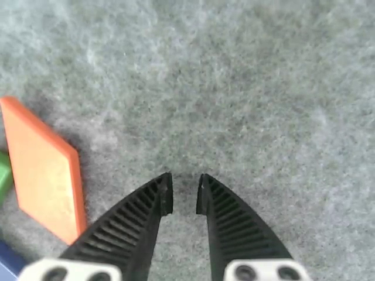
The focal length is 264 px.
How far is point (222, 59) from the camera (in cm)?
11.3
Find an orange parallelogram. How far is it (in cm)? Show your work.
Position in the image: (44, 169)
Endpoints: (13, 175), (79, 163)
Span in the image = √((79 − 13)² + (175 − 163)²) = 67 px
True span ≈ 2.7 cm
Depth = focal length × true span ÷ span in the image = 264 × 2.7 ÷ 67 = 10.6 cm
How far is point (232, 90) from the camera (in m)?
0.116
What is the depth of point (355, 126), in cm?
12.1
